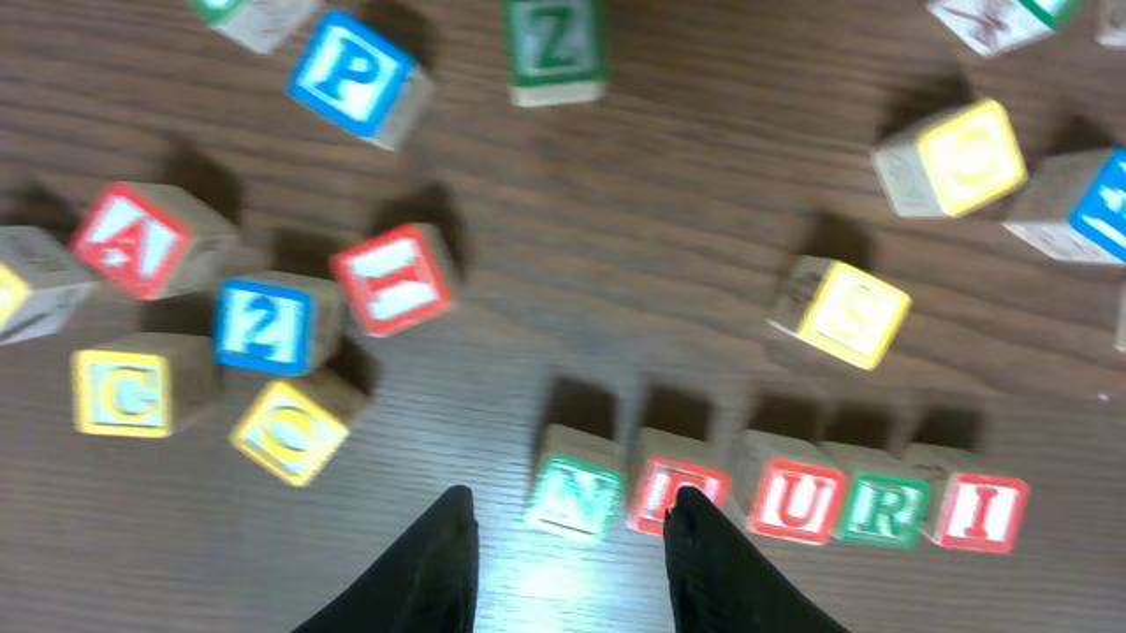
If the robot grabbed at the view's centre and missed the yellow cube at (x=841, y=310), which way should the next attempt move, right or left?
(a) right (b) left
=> (a) right
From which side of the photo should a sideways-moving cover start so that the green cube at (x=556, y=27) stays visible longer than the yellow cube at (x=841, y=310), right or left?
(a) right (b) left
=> (a) right
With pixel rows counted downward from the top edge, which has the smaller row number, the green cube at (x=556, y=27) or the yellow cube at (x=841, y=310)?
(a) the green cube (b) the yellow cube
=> (a) the green cube
